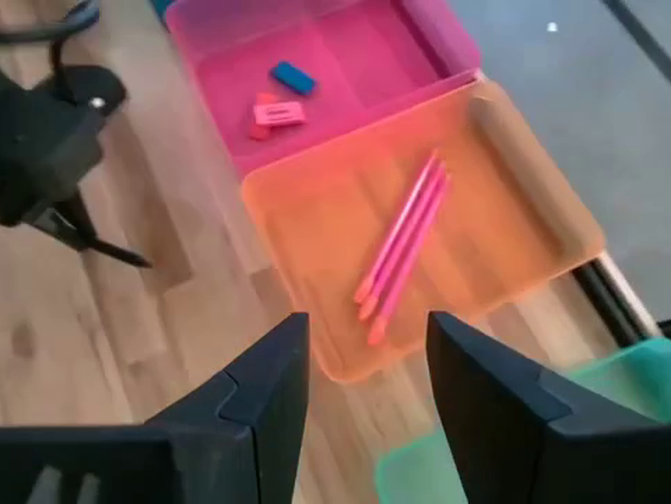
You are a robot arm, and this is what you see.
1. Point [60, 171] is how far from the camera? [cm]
25.8 cm
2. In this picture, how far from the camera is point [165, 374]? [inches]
15.1 in
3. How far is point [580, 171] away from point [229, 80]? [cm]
131.7 cm
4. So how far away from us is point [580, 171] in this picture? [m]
1.445 m
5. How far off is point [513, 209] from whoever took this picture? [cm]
44.8 cm
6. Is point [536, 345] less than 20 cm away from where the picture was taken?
No
